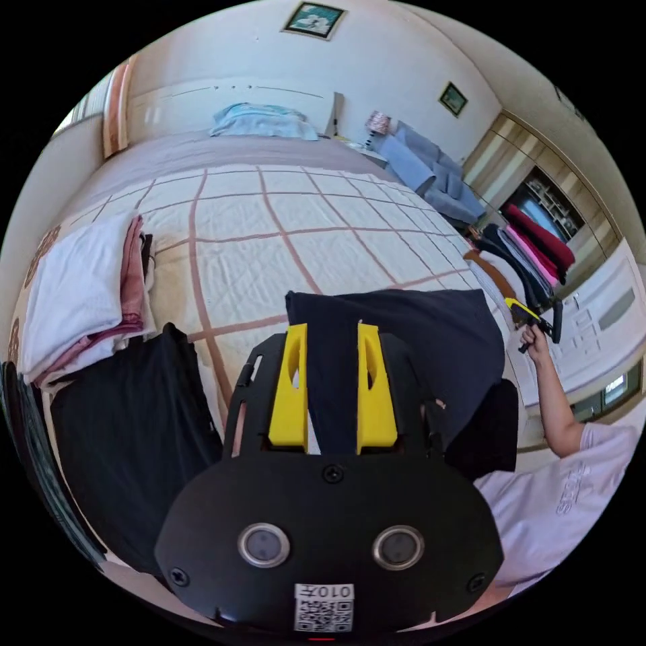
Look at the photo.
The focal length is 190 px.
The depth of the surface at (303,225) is 16.2 inches.
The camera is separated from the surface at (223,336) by 9.6 inches.
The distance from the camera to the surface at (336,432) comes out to 8.8 inches.
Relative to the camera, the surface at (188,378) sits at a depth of 5.7 inches.
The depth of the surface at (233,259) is 12.2 inches.
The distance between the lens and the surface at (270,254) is 13.4 inches.
